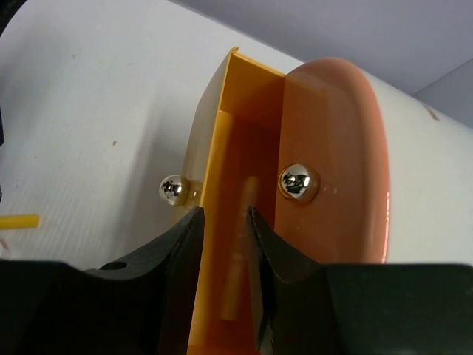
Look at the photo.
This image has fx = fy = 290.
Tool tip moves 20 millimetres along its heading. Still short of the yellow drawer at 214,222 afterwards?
yes
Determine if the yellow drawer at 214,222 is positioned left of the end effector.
yes
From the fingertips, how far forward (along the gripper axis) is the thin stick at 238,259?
roughly 2.3 centimetres
